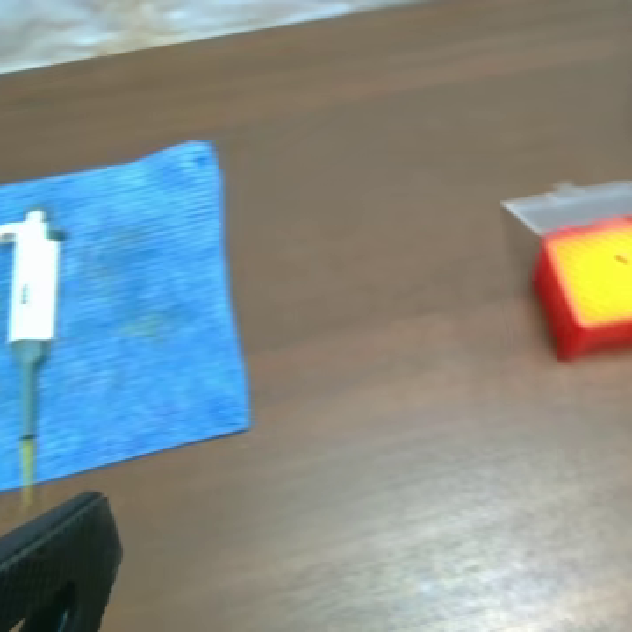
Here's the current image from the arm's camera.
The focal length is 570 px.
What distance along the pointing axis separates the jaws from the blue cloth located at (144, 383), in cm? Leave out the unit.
29.8
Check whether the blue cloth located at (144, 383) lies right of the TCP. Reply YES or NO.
NO
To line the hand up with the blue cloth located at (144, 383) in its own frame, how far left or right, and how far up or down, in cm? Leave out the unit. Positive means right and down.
(-20.4, 17.5)
